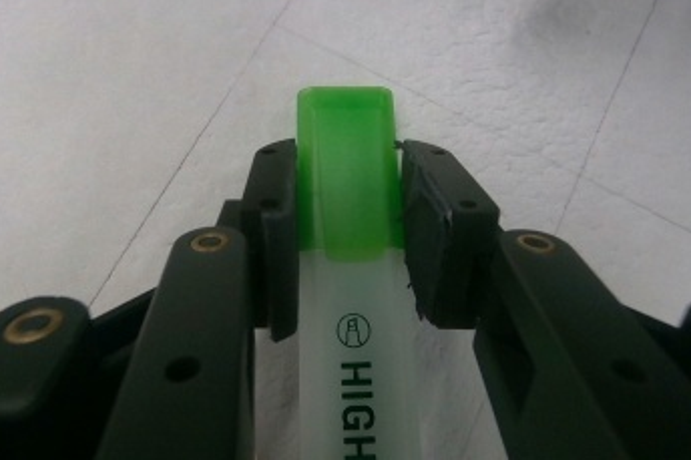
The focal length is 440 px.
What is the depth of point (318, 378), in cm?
8.5
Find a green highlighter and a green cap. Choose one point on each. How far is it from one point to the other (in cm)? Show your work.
Green highlighter: at (358, 418), depth ≈ 8.2 cm
Green cap: at (350, 209), depth ≈ 8.8 cm
Gap across the image ≈ 3.9 cm
Depth gap = 8.8 - 8.2 = 0.6 cm
Total distance = √(gap across the image² + depth gap²) = √(3.9² + 0.6²) = 3.9 cm
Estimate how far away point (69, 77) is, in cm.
11.8
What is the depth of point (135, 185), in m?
0.112
